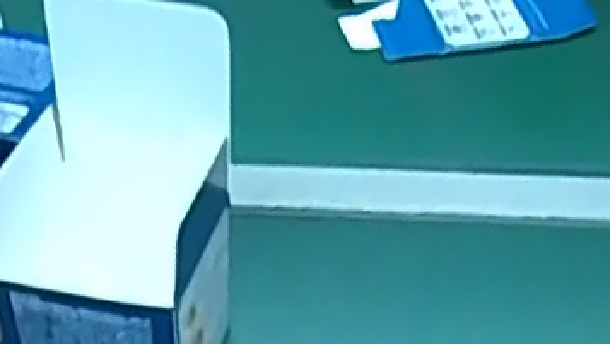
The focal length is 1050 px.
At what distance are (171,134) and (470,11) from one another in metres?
0.365

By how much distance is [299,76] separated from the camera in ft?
2.403

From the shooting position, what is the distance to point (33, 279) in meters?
0.440

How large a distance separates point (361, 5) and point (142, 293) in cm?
38.8

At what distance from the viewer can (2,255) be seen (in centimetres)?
44.0

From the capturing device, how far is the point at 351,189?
0.632 metres

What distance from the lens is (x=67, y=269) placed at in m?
0.440

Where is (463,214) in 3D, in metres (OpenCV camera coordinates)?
(0.094, 0.025, 0.622)

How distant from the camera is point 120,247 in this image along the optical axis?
0.444 m

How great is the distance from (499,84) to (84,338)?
0.374 metres

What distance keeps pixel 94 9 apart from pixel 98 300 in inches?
4.70

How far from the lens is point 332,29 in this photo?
75.4cm

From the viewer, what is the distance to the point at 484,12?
759mm

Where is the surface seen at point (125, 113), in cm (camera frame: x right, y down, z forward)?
(-7.6, -2.4, 45.2)

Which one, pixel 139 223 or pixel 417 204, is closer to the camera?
pixel 139 223

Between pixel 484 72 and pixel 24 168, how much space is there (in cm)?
37.3

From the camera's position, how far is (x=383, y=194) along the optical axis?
63.1 centimetres

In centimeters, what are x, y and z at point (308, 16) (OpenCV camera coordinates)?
(0.3, -11.1, 76.8)

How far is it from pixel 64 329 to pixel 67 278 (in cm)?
2.9
